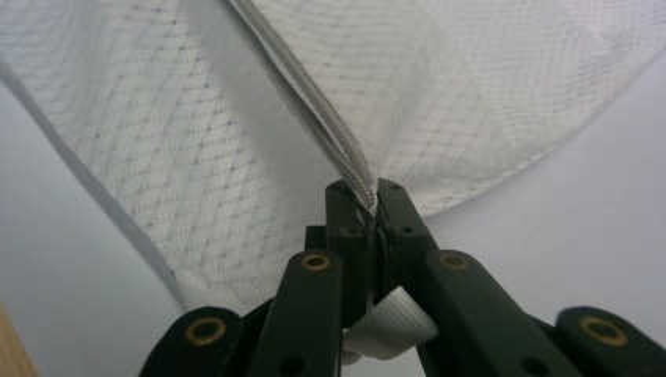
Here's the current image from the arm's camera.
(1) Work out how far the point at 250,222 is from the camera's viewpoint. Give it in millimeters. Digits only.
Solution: 136
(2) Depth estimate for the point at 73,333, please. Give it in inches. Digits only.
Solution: 4.7
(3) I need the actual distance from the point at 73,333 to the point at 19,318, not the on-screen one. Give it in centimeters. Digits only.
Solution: 1.9
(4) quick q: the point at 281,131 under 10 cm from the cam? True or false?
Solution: false
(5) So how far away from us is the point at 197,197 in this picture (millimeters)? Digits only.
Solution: 136
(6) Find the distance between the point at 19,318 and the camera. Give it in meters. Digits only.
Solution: 0.119
